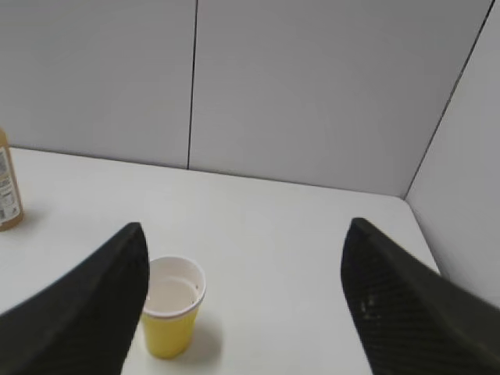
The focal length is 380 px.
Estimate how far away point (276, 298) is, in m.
0.459
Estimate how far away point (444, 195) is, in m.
0.585
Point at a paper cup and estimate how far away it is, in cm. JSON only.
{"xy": [177, 285], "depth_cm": 39.1}
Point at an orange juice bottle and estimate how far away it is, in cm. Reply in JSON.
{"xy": [11, 207], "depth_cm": 48.9}
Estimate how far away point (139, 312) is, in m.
0.111
